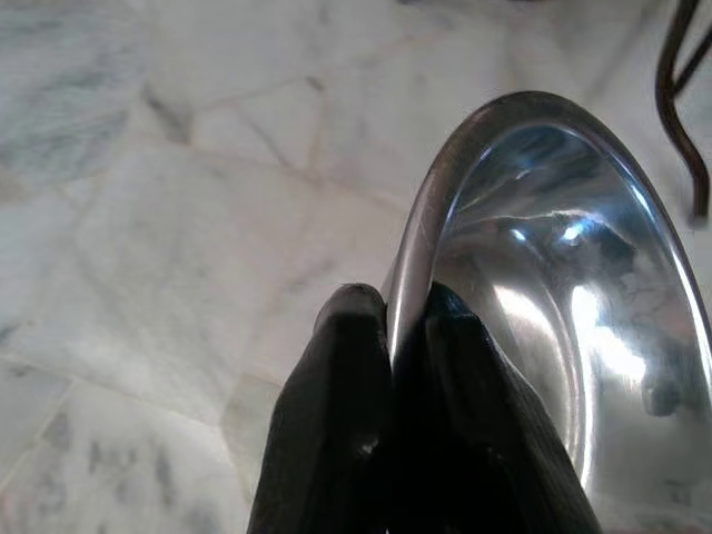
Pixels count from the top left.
**Question:** Answer this for the image: the spot at pixel (65, 465) closer to the camera than the steel bowl seen at (557, 333)?
**Answer:** no

**Question:** Which object has the greater depth, the spot at pixel (260, 88) or the spot at pixel (613, 307)?
**Answer:** The spot at pixel (260, 88) is the more distant one.

**Question:** i need the depth for the spot at pixel (223, 62)
**Answer:** 82.3 centimetres from the camera.

**Question:** Depth to the spot at pixel (530, 224), please.
**Answer:** I'd estimate 17.6 centimetres.

**Question:** I need to know which of the spot at pixel (296, 40) and the spot at pixel (256, 288) is farther from the camera.
**Answer:** I think the spot at pixel (296, 40).

